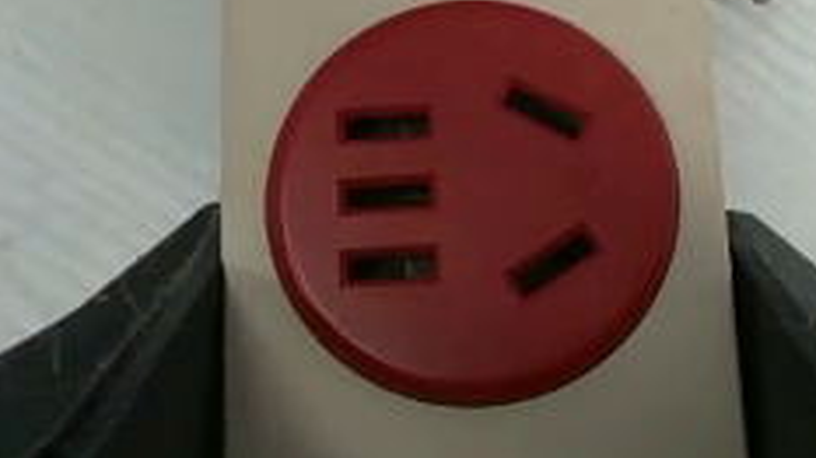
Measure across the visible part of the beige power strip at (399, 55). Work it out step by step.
Real size: about 4.4 cm
Opposite edges: (228, 57), (704, 54)
Apparent size = sqrt((704 - 228)^2 + (57 - 54)^2) = 476 px
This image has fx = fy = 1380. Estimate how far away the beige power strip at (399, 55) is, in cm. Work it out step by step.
Distance from the camera = focal length * real size / apparent size = 1380 * 4.4 / 476 = 12.8 cm
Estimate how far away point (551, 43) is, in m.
0.123
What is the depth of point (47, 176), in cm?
22.0
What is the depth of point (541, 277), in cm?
12.0
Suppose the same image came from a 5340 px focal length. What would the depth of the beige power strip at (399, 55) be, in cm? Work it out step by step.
Distance from the camera = focal length * real size / apparent size = 5340 * 4.4 / 476 = 49.4 cm
